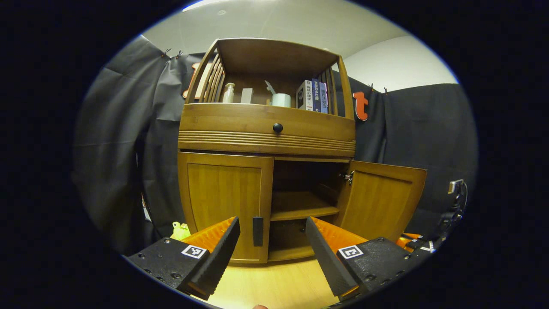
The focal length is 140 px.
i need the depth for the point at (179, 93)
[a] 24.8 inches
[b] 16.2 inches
[a]
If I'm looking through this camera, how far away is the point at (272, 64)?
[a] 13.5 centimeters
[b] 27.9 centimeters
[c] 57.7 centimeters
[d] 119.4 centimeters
[c]
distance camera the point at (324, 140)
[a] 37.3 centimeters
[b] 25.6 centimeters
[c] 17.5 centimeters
[a]
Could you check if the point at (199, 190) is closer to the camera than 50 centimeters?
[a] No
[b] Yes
[b]
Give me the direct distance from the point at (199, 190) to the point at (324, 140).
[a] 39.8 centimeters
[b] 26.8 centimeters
[a]
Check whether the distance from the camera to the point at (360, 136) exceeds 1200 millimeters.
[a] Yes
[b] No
[b]
